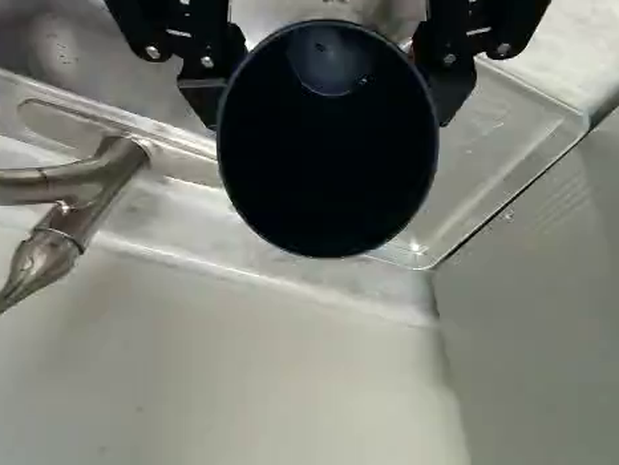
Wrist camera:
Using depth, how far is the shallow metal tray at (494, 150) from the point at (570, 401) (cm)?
about 26.8 cm
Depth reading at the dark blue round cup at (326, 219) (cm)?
about 14.9 cm
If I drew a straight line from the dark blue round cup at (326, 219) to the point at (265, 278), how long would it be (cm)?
about 33.6 cm
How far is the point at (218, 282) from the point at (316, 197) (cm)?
about 34.6 cm
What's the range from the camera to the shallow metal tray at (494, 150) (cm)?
about 36.8 cm
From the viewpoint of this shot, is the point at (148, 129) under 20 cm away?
no
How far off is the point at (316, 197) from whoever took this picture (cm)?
about 15.6 cm
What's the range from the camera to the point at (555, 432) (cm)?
about 28.5 cm
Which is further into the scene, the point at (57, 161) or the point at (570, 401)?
the point at (57, 161)
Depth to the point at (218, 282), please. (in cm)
about 46.5 cm
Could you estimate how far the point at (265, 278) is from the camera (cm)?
about 46.9 cm
